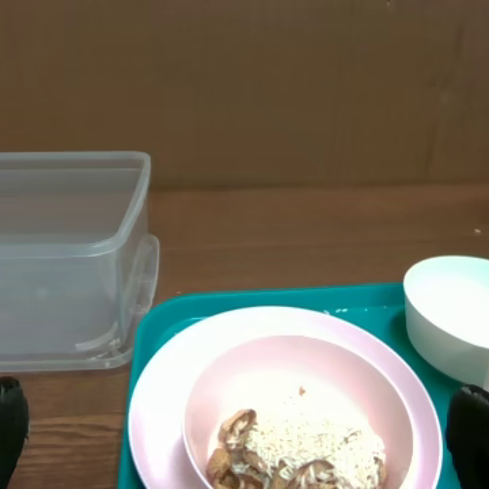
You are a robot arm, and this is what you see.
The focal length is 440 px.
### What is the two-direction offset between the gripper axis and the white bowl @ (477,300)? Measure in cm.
20.1 centimeters to the right, 13.3 centimeters down

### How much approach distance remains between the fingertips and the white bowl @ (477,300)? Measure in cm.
24.2 centimeters

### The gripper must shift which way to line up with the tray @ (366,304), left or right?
right

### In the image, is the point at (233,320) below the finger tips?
no

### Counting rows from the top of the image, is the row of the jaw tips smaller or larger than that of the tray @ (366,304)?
larger

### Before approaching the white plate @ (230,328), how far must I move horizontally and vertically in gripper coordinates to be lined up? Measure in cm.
0.7 centimeters to the left, 13.4 centimeters down

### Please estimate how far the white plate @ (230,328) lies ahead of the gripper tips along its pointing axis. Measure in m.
0.206 meters

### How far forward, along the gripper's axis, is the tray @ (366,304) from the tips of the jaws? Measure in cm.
25.8 centimeters

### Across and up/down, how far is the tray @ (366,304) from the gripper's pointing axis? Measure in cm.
11.3 centimeters to the right, 14.7 centimeters down

